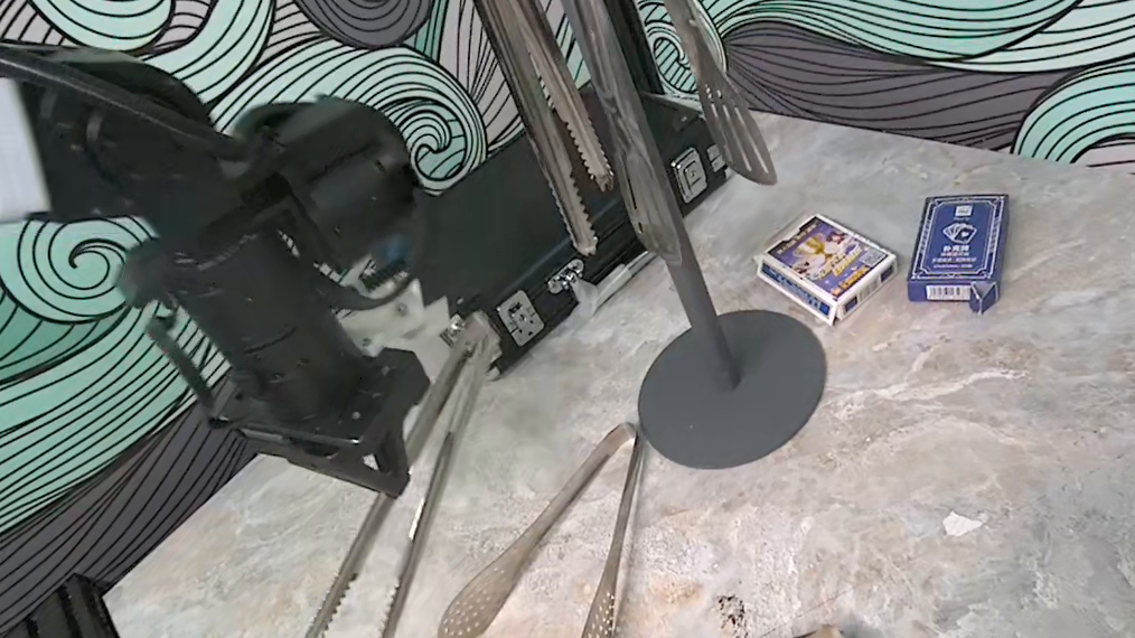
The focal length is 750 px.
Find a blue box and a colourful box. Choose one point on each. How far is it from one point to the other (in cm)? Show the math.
Blue box: pixel (957, 265), depth ≈ 54.8 cm
Colourful box: pixel (823, 265), depth ≈ 59.0 cm
Gap across the image ≈ 8.9 cm
Depth gap = 59.0 - 54.8 = 4.2 cm
Distance = sqrt(gap across the image^2 + depth gap^2) = sqrt(8.9^2 + 4.2^2) = 9.8 cm
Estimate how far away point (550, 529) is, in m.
0.536
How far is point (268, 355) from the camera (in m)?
0.391
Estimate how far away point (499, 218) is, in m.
0.701
